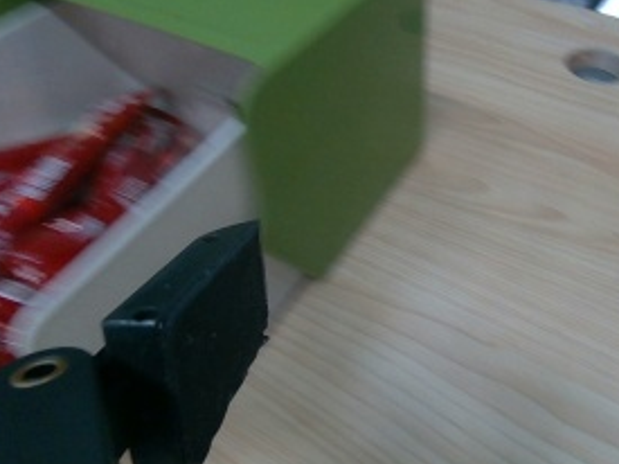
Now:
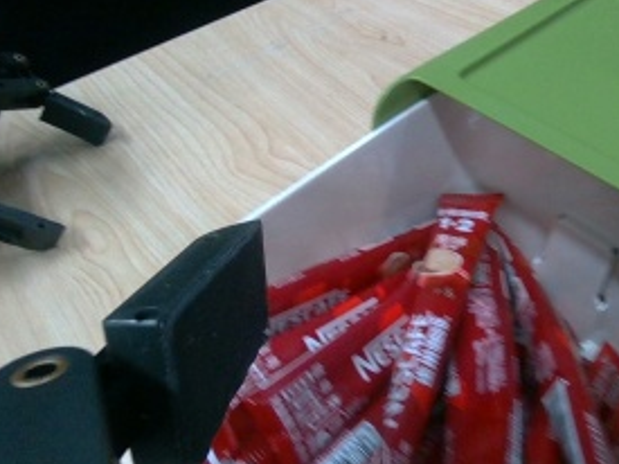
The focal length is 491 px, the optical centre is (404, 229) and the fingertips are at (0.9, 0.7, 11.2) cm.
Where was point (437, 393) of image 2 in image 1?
[58, 204]
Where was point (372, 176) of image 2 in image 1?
[13, 77]
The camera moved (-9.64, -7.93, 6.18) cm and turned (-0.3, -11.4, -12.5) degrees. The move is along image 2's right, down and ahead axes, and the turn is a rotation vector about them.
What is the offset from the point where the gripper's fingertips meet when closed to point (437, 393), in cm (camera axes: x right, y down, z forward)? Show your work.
Same point in image 1: (58, 204)
Lens distortion: small
Without the rotation = (58, 204) rotated by (0.3, 11.4, 12.5) degrees = (199, 148)
Shift in y = 148 − 393 = -245 px
Pixels from centre = 148 − 229 = -81 px
Depth = (focal length × move down − pixels from centre × move ahead) ÷ shift = (491 × (-7.93) − (-81) × 6.18) ÷ (-245) = (-3893.63 − (-500.58)) ÷ (-245) = -3393.05 ÷ (-245) = 13.8 cm
Right of the camera = (x − centre x) × depth ÷ focal length = (437 − 404) × 13.8 ÷ 491 = 0.9 cm
Down from the camera = (y − centre y) × depth ÷ focal length = (393 − 229) × 13.8 ÷ 491 = 4.6 cm
Offset = (right, down, depth) − fingertips = (0.9, 4.6, 13.8) − (0.9, 0.7, 11.2) = (0.0, 3.9, 2.6) cm
Would the fingertips close on that exact spot? no
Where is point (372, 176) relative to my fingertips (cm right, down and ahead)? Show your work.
Same point in image 1: (13, 77)
Lens distortion: small
Without the rotation = (13, 77) rotated by (0.3, 11.4, 12.5) degrees = (187, 30)
Shift in x = 187 − 372 = -185 px
Pixels from centre = 187 − 404 = -217 px
Depth = (focal length × move right − pixels from centre × move ahead) ÷ shift = (491 × (-9.64) − (-217) × 6.18) ÷ (-185) = (-4733.24 − (-1341.06)) ÷ (-185) = -3392.18 ÷ (-185) = 18.3 cm
Right of the camera = (x − centre x) × depth ÷ focal length = (372 − 404) × 18.3 ÷ 491 = -1.2 cm
Down from the camera = (y − centre y) × depth ÷ focal length = (176 − 229) × 18.3 ÷ 491 = -2.0 cm
Offset = (right, down, depth) − fingertips = (-1.2, -2.0, 18.3) − (0.9, 0.7, 11.2) = (-2.1, -2.7, 7.1) cm
Would the fingertips close on that exact spot? no
